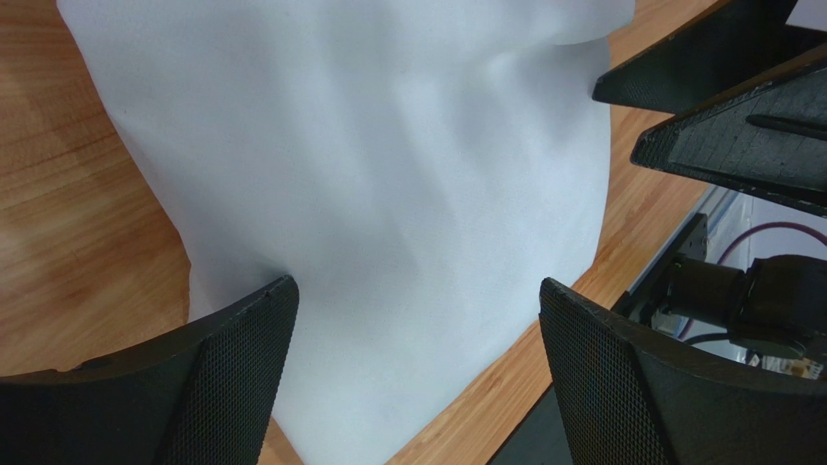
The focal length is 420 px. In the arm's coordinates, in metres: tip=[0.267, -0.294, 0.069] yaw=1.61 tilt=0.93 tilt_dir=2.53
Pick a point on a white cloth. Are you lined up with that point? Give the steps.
White cloth: pixel (366, 137)
Spot straight below the gripper: (366, 270)
Error right in the picture ≈ -0.001 m
Error up in the picture ≈ 0.053 m
Picture right, in the arm's axes = (cos(yaw), sin(yaw)) = (cos(1.61), sin(1.61)) = (-0.039, 0.999)
Picture up, in the arm's axes = (-sin(yaw), cos(yaw)) = (-0.999, -0.039)
Move = error right × picture right + error up × picture up = -0.001 × (-0.039, 0.999) + 0.053 × (-0.999, -0.039) = (-0.053, -0.003) m
New position = tip + move = (0.267, -0.294) + (-0.053, -0.003) = (0.214, -0.297) m
Length of the move = √((-0.053)² + (-0.003)²) = 0.053 m
Lined up (within 0.02 m)? 0.053 ≥ 0.02, so no
